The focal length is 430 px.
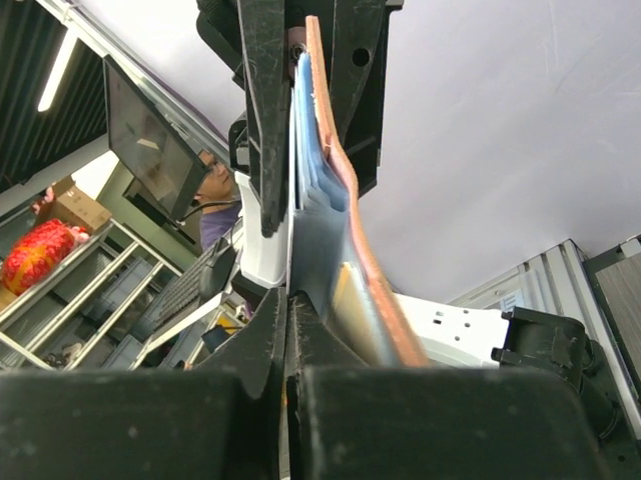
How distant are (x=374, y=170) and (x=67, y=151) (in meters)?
4.93

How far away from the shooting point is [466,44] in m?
0.57

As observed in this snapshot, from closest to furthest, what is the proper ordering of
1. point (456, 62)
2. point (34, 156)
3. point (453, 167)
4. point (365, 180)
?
point (365, 180)
point (456, 62)
point (453, 167)
point (34, 156)

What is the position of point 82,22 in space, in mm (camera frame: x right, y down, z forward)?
(-351, -322, 617)

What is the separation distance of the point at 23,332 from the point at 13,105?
179.8cm

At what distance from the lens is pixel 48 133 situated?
3840mm

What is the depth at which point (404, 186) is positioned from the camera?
27.84 inches

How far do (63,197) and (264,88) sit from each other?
4.38m

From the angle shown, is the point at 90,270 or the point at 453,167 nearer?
the point at 453,167

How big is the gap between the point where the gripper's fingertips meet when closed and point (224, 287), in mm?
496

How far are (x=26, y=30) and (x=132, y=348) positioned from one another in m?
2.60

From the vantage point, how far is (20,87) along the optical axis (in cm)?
309.1

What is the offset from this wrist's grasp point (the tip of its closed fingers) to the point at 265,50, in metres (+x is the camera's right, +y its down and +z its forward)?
(-0.011, -0.101, 0.036)

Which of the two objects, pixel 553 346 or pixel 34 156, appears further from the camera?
pixel 34 156

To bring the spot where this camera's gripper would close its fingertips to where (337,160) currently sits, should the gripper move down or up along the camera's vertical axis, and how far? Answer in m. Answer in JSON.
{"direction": "up", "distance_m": 0.043}

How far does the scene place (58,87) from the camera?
3495 millimetres

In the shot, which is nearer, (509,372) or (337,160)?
(509,372)

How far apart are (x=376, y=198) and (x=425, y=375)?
70.9 cm

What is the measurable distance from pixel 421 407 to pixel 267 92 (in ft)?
0.55

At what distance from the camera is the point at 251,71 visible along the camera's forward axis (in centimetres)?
18.2

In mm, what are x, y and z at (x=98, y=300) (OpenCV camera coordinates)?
(-2044, 559, 3854)

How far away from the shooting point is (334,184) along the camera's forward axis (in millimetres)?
128

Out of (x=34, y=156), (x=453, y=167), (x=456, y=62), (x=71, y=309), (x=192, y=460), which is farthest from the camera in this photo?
(x=34, y=156)

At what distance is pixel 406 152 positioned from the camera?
0.67 metres

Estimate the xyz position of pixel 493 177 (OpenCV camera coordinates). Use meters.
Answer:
(0.258, -0.094, 0.666)

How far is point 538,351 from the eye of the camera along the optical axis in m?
0.41

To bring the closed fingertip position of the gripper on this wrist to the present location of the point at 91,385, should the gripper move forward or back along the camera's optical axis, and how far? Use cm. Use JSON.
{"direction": "back", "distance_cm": 11.7}
